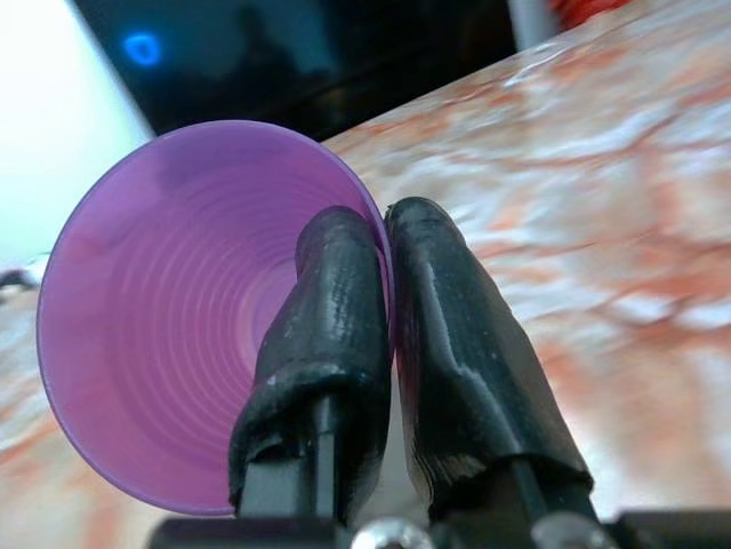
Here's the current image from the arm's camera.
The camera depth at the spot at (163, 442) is 106 millimetres.
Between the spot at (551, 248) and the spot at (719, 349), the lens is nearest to the spot at (719, 349).
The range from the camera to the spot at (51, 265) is 102 millimetres.
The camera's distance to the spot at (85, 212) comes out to 104 millimetres.
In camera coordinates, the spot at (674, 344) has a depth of 232 millimetres.
